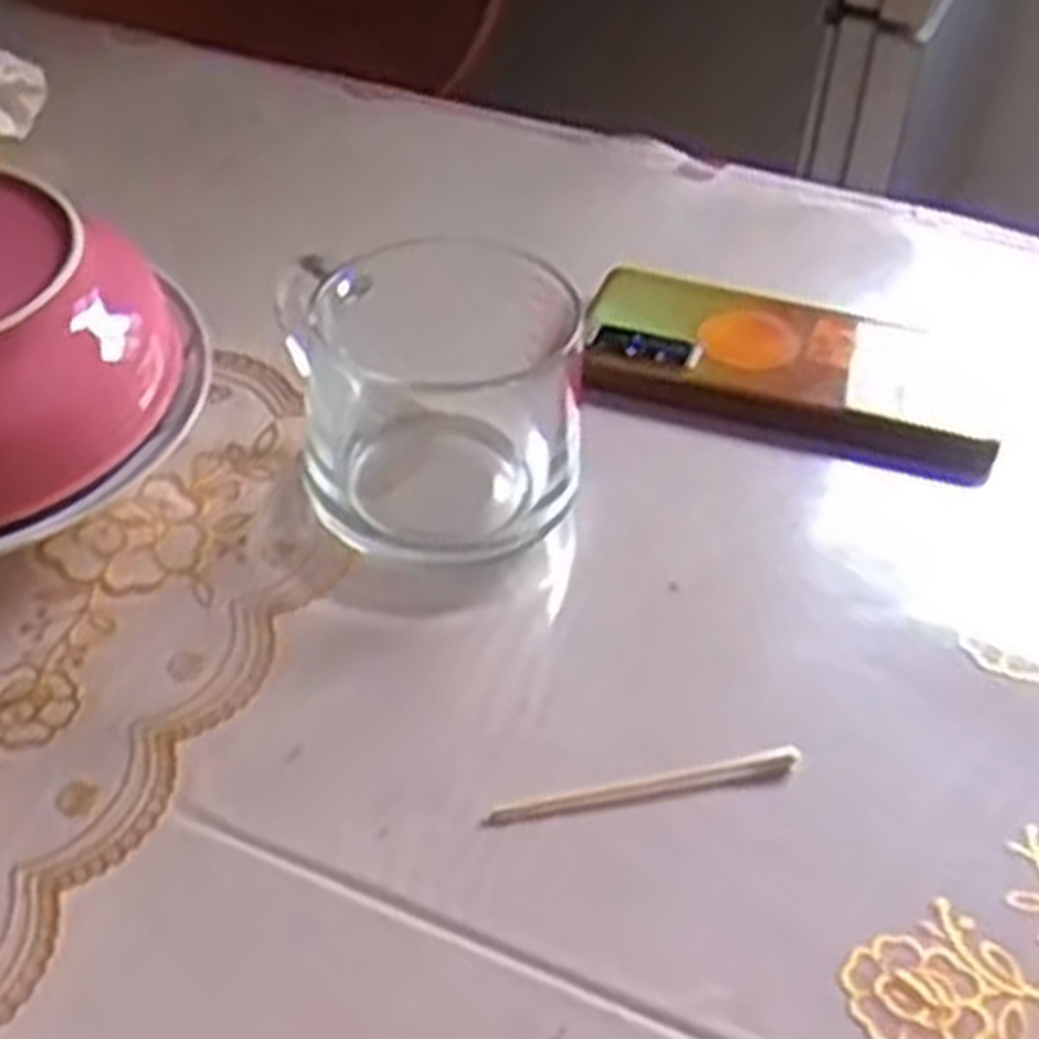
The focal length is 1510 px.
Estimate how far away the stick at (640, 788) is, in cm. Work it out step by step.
Edge pixels: (479, 824), (799, 759)
Real span ≈ 9.4 cm
Apparent span = √((799 - 479)² + (824 - 759)²) = 327 px
Depth = focal length · real span / apparent span = 1510 · 9.4 / 327 = 43.4 cm
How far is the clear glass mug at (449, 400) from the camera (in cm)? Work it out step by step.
Edge pixels: (429, 237), (429, 563)
Real span ≈ 11.1 cm
Apparent span = 563 - 237 = 326 px
Depth = focal length · real span / apparent span = 1510 · 11.1 / 326 = 51.4 cm
